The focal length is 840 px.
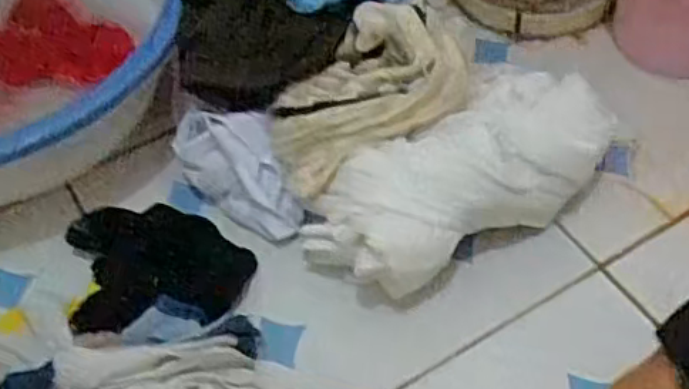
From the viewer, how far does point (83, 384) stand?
52.1cm

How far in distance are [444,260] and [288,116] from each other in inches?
5.99

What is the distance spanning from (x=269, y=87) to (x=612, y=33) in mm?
309

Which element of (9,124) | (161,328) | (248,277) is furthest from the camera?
(9,124)

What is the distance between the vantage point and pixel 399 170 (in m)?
0.55

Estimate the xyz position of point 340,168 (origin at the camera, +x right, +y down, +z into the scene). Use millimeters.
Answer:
(-2, -17, 569)

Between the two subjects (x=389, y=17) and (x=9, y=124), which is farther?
(x=9, y=124)

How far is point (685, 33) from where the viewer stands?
2.342 ft

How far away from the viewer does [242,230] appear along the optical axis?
0.64 meters

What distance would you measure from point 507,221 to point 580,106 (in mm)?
99

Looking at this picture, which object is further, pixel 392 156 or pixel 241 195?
pixel 241 195

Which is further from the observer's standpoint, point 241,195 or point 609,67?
point 609,67

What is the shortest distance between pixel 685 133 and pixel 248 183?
1.158 feet

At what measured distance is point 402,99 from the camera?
0.56m

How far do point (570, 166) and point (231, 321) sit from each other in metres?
0.25

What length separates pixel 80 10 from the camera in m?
0.76

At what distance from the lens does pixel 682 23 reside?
0.71 metres

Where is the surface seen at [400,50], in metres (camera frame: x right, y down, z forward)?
(0.039, -0.099, 0.575)

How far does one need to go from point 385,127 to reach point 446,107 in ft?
0.14

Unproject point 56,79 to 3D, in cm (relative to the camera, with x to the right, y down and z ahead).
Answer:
(-24.0, -9.6, 69.3)

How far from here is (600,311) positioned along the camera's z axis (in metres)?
0.58

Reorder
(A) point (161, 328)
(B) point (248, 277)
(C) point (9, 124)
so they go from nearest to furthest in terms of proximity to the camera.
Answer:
(A) point (161, 328), (B) point (248, 277), (C) point (9, 124)

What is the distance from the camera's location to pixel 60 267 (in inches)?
23.99
